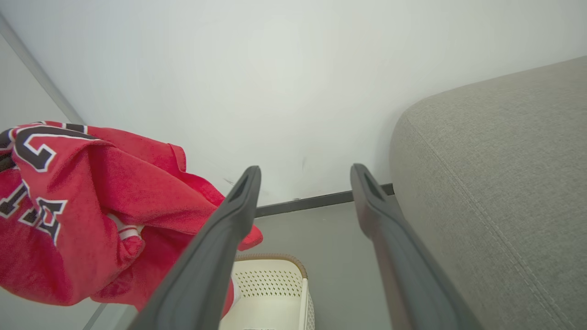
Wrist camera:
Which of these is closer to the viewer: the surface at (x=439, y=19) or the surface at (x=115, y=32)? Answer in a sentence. Between the surface at (x=115, y=32) and the surface at (x=439, y=19), the nearer to the camera turns out to be the surface at (x=439, y=19).
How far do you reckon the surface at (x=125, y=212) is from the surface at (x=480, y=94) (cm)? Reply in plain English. Straight-line distance, the surface at (x=125, y=212) to the surface at (x=480, y=94): 48.2 centimeters.
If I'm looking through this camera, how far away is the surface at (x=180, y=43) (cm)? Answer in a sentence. Along the camera's viewing axis, the surface at (x=180, y=43) is 49.7 centimeters out.
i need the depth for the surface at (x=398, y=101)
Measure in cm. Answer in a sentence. The surface at (x=398, y=101) lies at roughly 52.2 centimeters from the camera.
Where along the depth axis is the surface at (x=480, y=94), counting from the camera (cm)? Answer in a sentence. The z-distance from the camera to the surface at (x=480, y=94) is 34.4 centimeters.
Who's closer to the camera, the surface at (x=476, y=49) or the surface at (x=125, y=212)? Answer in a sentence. The surface at (x=476, y=49) and the surface at (x=125, y=212) differ in depth, and the closer of them is the surface at (x=125, y=212).
